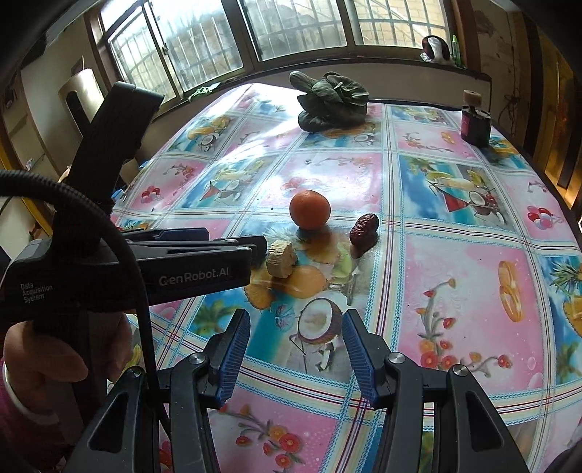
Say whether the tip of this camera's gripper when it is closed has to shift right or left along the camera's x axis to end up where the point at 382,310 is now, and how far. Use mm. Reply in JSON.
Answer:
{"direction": "right", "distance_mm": 58}

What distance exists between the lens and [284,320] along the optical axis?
0.152 meters

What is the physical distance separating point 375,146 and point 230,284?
28.6 cm

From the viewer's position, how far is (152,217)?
1.009 feet

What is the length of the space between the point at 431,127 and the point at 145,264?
45.9 centimetres

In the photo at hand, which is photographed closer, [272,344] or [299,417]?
[299,417]

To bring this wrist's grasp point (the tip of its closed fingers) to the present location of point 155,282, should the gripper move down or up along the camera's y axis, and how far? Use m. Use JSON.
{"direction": "up", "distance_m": 0.027}

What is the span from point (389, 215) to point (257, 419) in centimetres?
19.4

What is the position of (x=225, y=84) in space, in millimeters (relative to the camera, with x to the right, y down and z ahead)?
(-417, -1079, 1034)

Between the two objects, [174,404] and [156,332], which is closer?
[174,404]

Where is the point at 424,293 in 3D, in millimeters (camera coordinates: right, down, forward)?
(92, 24, 137)

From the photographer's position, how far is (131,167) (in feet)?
4.841

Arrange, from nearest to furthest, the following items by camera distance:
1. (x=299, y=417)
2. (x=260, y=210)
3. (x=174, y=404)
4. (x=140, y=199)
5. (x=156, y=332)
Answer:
(x=174, y=404)
(x=299, y=417)
(x=156, y=332)
(x=260, y=210)
(x=140, y=199)

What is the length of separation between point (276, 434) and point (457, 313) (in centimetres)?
14.0

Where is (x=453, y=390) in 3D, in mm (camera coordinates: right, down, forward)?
(56, 46, 53)

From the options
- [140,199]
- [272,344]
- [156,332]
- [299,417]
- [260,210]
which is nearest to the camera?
[299,417]

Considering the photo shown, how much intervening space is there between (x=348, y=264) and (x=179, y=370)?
0.448 feet

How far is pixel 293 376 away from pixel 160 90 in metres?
2.228

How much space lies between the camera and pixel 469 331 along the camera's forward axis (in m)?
0.109

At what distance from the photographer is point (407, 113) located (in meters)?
0.363

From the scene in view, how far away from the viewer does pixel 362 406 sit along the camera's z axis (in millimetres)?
104

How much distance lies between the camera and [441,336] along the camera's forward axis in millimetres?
115

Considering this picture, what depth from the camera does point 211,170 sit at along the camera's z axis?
0.350 m

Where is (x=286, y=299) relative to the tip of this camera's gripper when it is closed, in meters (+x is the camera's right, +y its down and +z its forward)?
(-0.006, -0.007, 0.033)

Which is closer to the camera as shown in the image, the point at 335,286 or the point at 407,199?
the point at 335,286

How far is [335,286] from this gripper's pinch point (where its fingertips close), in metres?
0.045

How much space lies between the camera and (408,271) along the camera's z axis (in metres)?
0.150
